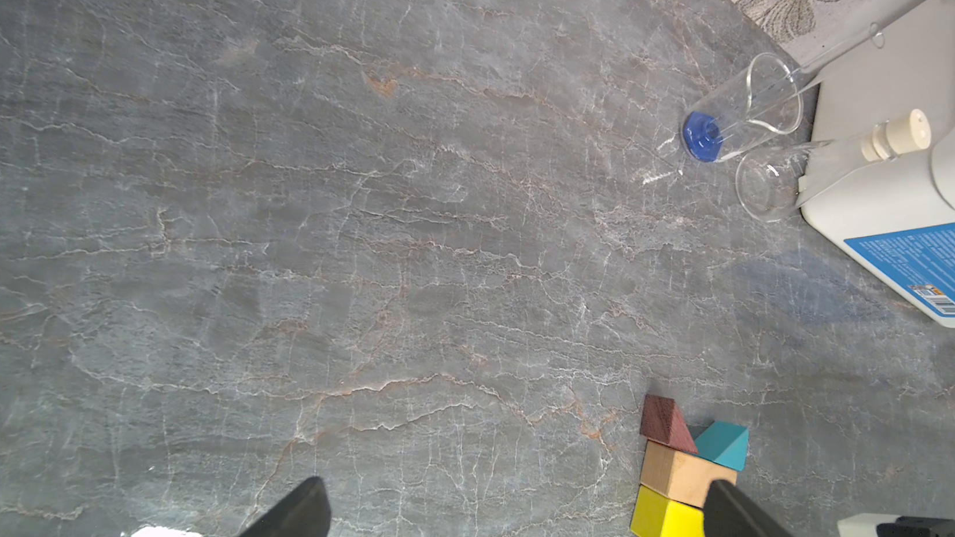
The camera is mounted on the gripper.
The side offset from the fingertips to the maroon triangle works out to 10.5 centimetres right.
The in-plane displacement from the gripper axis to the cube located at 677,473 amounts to 11.0 centimetres right and 13.5 centimetres down.
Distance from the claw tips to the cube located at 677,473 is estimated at 20.8 centimetres.
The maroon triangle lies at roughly 27.1 centimetres from the camera.
